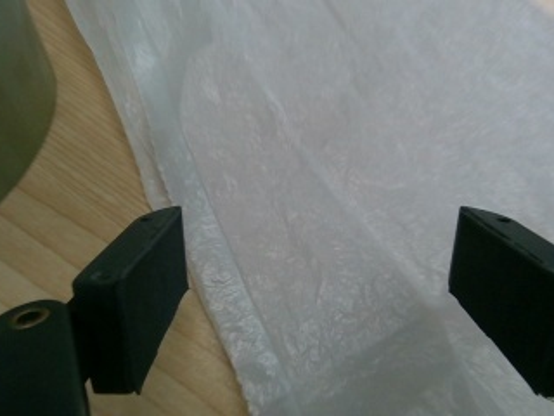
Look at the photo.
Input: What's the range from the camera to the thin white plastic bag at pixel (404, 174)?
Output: 14.6 centimetres
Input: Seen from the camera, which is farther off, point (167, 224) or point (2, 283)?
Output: point (2, 283)
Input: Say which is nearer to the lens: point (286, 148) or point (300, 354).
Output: point (300, 354)
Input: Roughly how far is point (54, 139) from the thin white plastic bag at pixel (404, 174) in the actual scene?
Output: 13.6 centimetres
